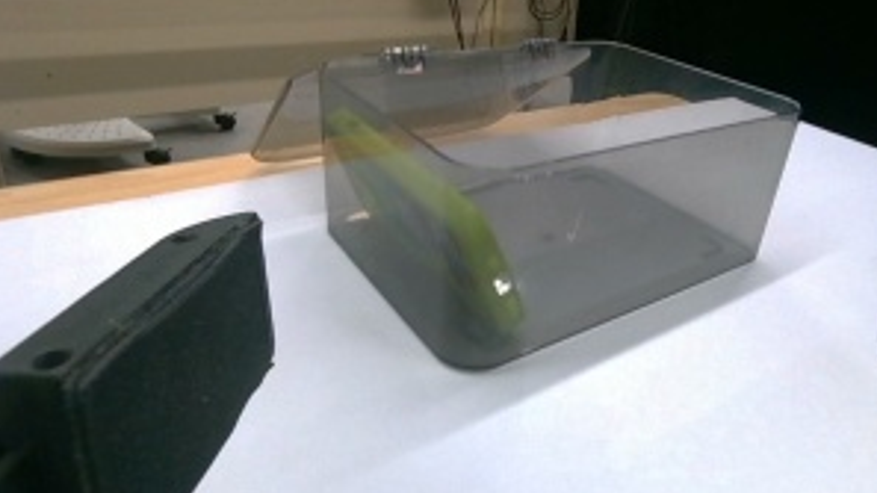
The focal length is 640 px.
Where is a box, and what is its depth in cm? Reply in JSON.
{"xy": [553, 172], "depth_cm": 25.6}
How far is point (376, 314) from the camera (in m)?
0.313
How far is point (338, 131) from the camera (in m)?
0.330
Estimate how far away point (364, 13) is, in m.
1.539
